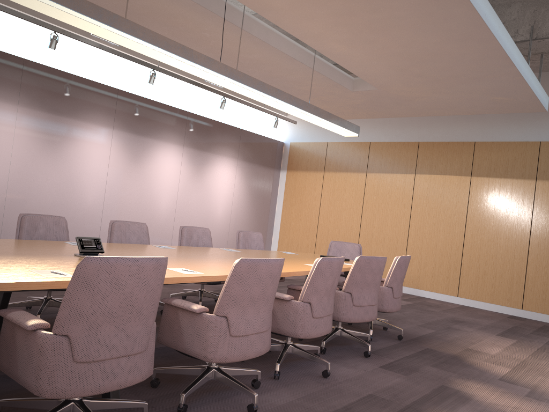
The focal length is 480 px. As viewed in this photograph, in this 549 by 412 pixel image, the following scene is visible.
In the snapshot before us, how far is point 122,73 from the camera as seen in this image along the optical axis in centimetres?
850

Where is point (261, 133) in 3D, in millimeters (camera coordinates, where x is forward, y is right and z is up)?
(11544, -319, 1751)

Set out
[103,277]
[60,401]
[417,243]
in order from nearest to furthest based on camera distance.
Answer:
[103,277] → [60,401] → [417,243]

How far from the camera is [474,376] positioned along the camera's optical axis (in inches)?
168

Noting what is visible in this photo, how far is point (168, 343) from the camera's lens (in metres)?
2.95

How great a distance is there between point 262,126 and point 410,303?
5.59m

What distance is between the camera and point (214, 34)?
16.9 ft

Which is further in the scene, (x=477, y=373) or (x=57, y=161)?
(x=57, y=161)

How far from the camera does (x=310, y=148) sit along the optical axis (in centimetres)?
1121

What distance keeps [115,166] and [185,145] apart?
63.4 inches

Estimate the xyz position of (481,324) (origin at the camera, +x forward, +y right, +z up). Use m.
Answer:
(6.99, 3.04, -1.74)

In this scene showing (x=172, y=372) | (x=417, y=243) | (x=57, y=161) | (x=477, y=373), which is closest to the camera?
(x=172, y=372)

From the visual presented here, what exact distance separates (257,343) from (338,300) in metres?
1.58

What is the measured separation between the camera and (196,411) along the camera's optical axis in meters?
2.84

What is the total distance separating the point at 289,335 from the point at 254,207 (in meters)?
7.55

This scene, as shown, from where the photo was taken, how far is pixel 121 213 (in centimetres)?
833

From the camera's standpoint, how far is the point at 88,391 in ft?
6.87

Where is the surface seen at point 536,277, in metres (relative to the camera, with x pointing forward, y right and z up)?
(8.05, 4.44, -1.21)

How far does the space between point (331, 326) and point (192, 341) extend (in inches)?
55.7

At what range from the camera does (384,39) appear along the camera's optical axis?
4750 millimetres

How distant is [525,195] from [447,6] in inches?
215

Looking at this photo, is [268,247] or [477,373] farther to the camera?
[268,247]

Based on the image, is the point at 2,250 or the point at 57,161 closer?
the point at 2,250
